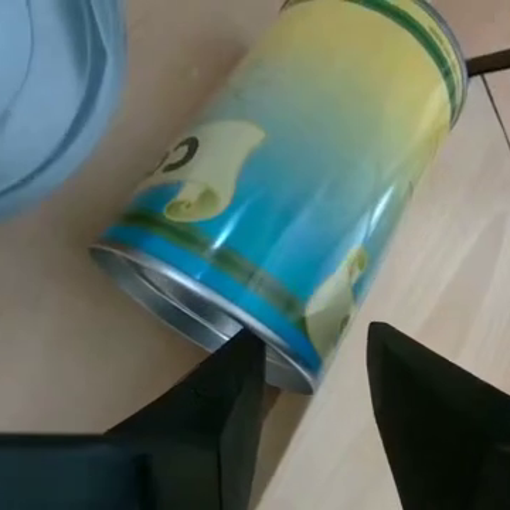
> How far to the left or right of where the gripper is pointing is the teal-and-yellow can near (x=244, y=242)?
Left: 1.6 cm
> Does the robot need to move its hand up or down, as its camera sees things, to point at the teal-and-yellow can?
Up
